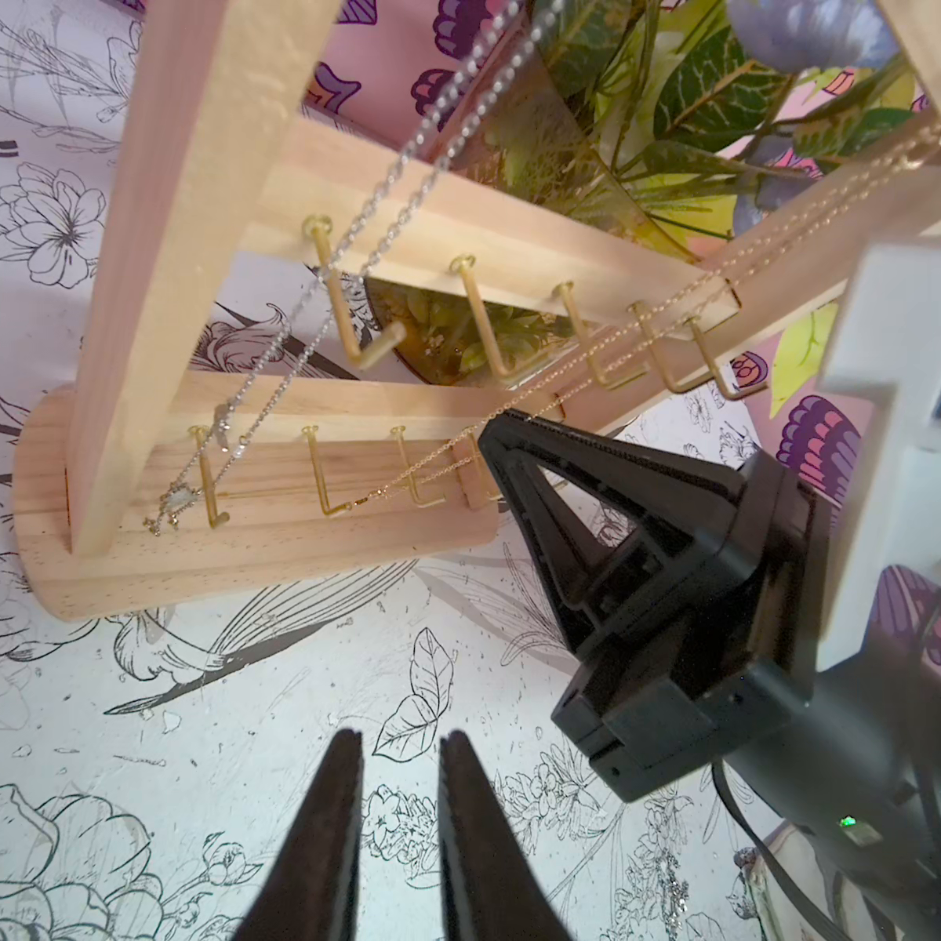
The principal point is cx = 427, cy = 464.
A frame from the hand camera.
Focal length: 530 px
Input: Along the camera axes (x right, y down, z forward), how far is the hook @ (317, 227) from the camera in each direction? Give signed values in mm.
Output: (-17, -43, 103)
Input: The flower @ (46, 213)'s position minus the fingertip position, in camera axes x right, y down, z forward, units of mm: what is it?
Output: (-172, -162, 157)
